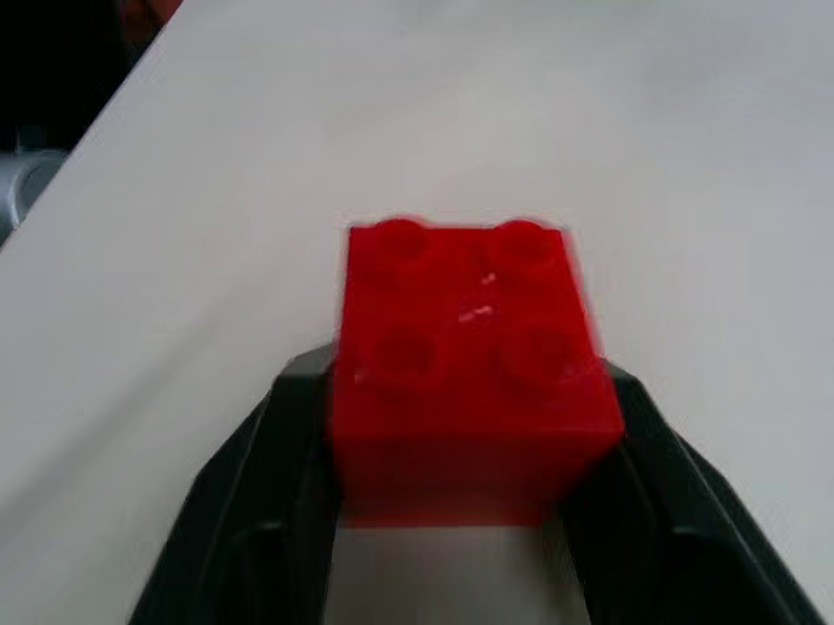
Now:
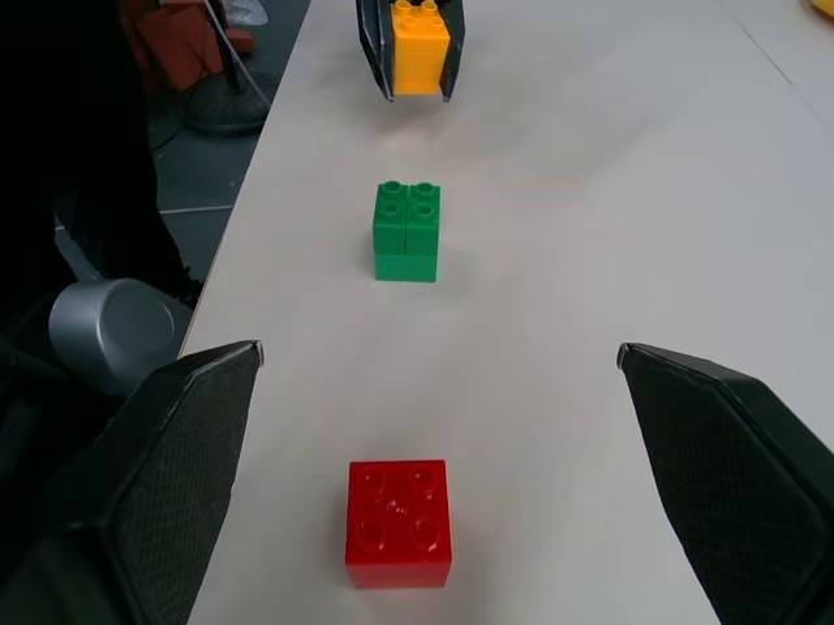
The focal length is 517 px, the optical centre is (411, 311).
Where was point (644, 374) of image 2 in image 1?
on the gripper
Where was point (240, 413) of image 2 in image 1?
on the gripper
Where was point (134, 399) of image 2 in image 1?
on the gripper
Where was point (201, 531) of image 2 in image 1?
on the gripper
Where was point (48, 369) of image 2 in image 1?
out of view
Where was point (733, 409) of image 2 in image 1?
on the gripper
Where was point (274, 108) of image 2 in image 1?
out of view
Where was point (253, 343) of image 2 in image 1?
on the gripper
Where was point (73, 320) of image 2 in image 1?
out of view
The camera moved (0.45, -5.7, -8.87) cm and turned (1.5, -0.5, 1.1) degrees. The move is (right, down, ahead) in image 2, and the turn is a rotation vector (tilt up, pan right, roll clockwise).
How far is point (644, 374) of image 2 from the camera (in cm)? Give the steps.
Match in image 1: it moves with the camera, so can't triangulate
Depth by eye ~ 9.2 cm
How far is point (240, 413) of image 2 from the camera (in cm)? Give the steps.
Match in image 1: it moves with the camera, so can't triangulate
Depth by eye ~ 9.1 cm
